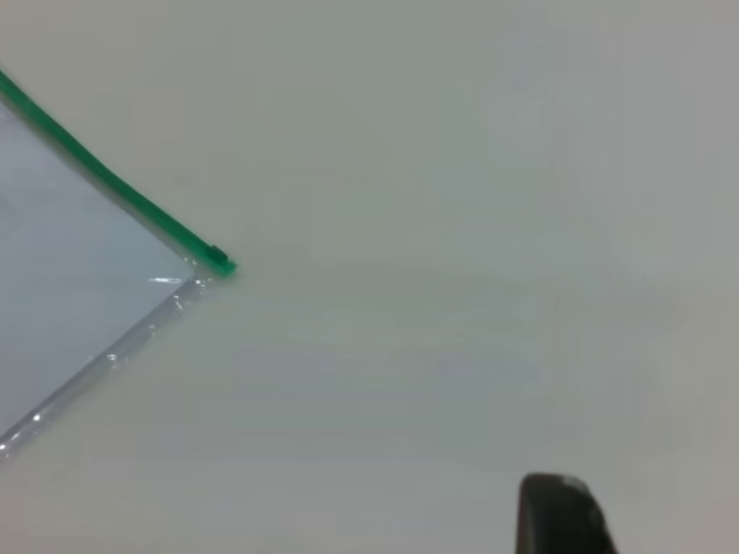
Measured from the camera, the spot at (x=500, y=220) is 22.1 inches away.
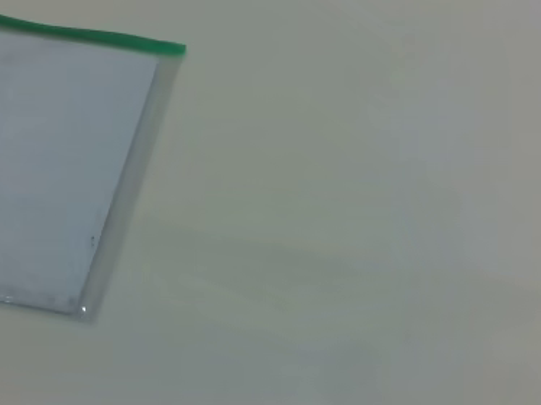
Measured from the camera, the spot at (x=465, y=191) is 22.7 inches away.
